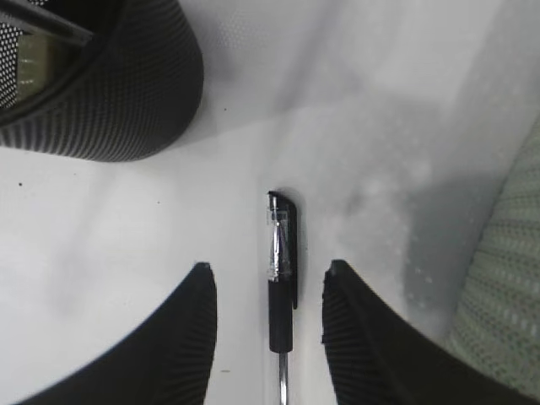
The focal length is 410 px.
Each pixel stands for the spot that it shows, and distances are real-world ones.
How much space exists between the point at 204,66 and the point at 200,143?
0.035 meters

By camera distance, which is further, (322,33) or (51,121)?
(322,33)

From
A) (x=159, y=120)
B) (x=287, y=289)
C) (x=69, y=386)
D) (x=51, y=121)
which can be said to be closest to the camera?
(x=69, y=386)

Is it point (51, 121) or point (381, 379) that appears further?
point (51, 121)

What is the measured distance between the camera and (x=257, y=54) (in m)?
0.187

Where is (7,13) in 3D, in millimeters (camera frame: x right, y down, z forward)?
(-83, -54, 131)

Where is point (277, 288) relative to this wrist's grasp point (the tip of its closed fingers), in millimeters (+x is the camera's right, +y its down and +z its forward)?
(4, 18, 57)

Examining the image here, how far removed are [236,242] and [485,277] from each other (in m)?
0.100

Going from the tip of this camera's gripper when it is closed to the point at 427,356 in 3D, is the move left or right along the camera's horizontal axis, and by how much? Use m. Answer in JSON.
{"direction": "right", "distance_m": 0.028}

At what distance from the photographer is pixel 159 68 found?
0.402 feet

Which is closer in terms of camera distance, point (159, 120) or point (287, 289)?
point (159, 120)

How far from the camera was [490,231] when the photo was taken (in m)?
0.170

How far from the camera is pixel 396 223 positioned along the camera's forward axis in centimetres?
18.5

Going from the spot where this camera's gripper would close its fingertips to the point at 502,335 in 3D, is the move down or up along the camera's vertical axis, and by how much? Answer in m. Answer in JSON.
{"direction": "down", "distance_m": 0.021}

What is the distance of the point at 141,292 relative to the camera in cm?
18.5

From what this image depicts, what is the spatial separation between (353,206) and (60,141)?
0.121m

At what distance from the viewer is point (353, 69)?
0.612ft

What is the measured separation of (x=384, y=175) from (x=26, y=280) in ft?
0.545

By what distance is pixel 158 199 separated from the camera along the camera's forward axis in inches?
7.32

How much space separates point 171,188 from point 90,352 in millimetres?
81

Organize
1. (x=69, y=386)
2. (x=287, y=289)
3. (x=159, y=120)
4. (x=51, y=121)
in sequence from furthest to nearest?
(x=287, y=289)
(x=159, y=120)
(x=51, y=121)
(x=69, y=386)

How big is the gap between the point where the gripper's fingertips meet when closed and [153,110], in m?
0.065

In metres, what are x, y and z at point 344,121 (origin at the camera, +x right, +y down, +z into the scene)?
(0.033, -0.030, 0.186)

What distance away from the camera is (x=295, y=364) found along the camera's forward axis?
184 mm

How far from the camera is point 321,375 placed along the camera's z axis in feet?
0.604

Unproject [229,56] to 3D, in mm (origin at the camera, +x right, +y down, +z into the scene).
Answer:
(-19, -59, 187)

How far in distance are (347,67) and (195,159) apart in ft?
0.263
